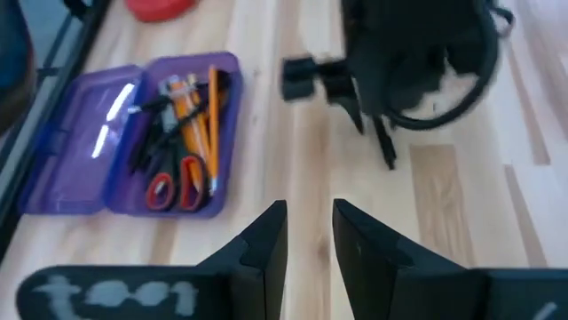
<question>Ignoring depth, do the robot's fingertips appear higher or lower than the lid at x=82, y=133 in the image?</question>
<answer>lower</answer>
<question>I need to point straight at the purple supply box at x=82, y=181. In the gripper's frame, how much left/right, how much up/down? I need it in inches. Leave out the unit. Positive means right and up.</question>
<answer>(-11.0, -3.8)</answer>
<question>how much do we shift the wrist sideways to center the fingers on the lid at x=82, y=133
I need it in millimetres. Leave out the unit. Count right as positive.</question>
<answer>-305</answer>
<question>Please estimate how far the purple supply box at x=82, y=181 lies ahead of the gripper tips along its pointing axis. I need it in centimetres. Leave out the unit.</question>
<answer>24.6</answer>
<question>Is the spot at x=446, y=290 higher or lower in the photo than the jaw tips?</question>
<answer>lower</answer>
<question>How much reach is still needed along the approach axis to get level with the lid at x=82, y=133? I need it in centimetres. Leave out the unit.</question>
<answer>30.2</answer>
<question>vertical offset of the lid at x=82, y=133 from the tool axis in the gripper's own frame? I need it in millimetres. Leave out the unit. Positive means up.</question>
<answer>-45</answer>
